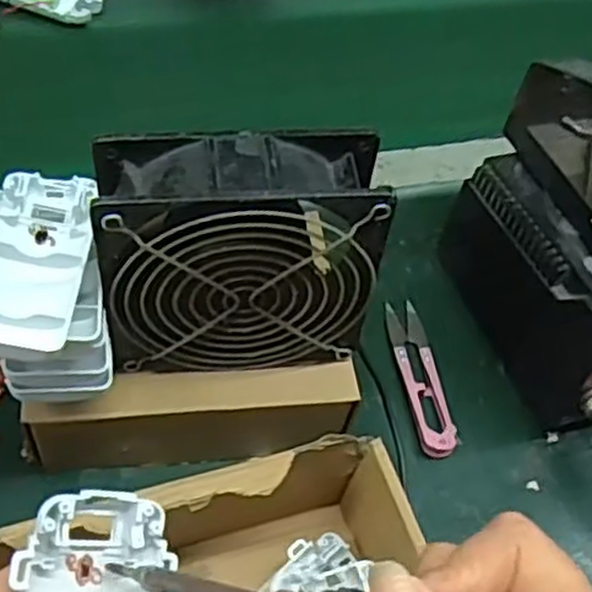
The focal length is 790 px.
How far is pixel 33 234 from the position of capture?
0.34 meters

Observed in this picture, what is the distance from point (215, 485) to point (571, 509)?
8.15 inches

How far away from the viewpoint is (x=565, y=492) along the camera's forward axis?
43.5cm

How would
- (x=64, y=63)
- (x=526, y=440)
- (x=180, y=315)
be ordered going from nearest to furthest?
(x=180, y=315), (x=526, y=440), (x=64, y=63)

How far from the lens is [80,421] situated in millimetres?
371

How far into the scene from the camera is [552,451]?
0.45m

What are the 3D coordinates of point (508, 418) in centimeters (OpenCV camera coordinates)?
(12.2, 7.0, 45.8)

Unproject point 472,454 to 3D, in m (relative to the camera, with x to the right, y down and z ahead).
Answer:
(0.098, 0.088, 0.441)

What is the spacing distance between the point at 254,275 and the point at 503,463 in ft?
0.65

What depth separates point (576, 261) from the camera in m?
0.42

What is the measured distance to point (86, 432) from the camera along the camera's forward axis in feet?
1.24

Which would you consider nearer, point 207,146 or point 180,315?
point 207,146

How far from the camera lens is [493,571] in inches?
8.64

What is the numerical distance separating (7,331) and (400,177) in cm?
34.0

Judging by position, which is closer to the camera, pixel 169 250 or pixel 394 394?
pixel 169 250

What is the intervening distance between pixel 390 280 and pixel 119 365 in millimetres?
200

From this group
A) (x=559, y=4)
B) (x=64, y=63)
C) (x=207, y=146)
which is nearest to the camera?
(x=207, y=146)

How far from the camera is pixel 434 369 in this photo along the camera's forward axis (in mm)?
464

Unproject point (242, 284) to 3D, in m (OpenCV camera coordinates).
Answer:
(-0.023, -0.005, 0.338)

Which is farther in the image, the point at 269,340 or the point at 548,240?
the point at 548,240

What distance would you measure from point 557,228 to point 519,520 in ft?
0.79

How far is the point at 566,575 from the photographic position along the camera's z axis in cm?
21.8

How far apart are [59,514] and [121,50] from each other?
488 millimetres
